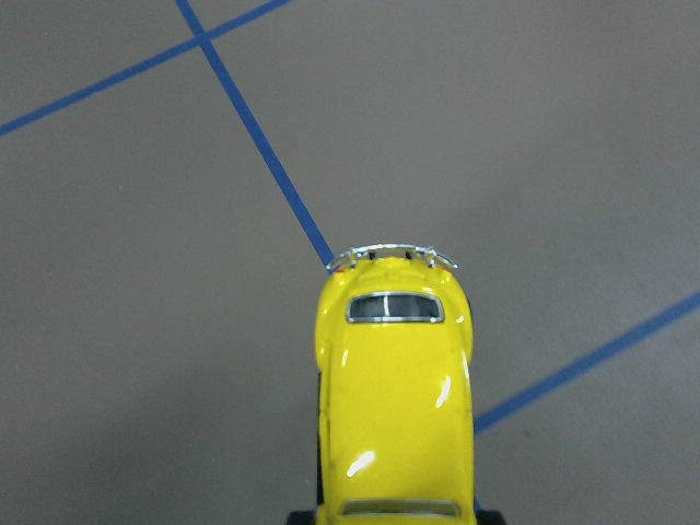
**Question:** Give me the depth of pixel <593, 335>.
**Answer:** 35.6 centimetres

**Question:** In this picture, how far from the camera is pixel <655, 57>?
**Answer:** 42.1 centimetres

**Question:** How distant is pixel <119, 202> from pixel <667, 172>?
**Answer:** 42.9 centimetres

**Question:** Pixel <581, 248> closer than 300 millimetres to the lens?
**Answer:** No

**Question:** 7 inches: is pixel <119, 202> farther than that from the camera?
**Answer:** Yes

